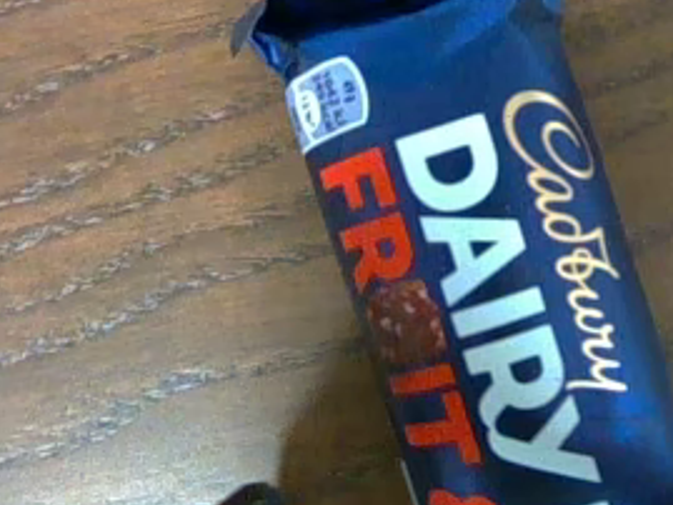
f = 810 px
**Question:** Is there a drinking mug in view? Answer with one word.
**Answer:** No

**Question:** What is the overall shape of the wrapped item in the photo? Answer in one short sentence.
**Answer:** It is a long, roughly rectangular bar.

**Question:** What's the range from the camera to the surface at (339, 458) in inches?
**Answer:** 4.0 in.

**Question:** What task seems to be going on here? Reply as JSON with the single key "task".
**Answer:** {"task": "picking up or handling a chocolate bar on a wooden surface"}

**Question:** I'm wondering how far the surface at (349, 81) is from the bar located at (481, 278). (in inches)
**Answer:** 1.0 in.

